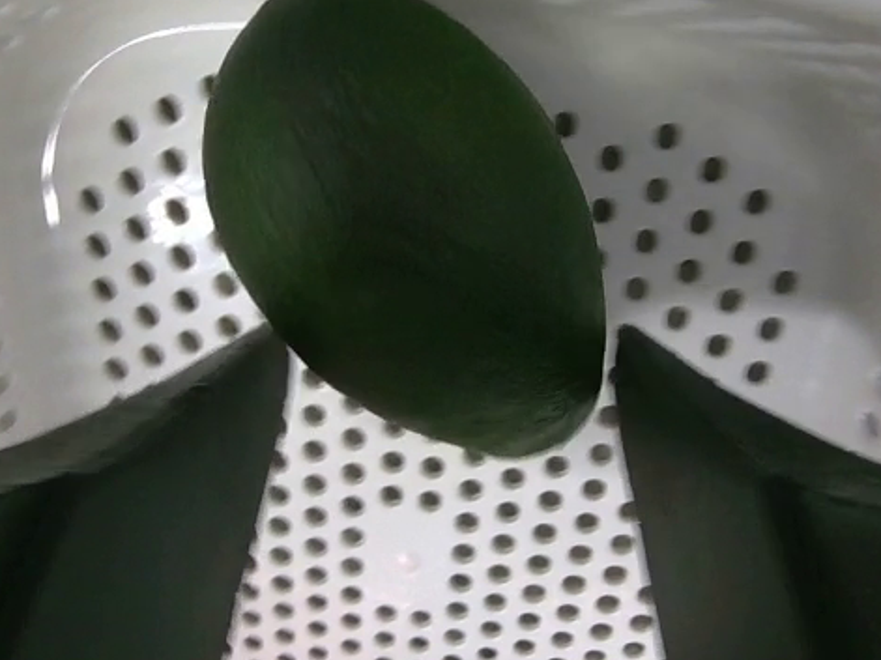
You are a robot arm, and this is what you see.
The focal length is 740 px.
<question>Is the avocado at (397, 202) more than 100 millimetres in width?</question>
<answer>No</answer>
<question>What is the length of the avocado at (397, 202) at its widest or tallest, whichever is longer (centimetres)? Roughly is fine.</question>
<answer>Approximately 9 centimetres</answer>
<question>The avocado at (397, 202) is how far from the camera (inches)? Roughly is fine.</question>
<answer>Approximately 4 inches</answer>
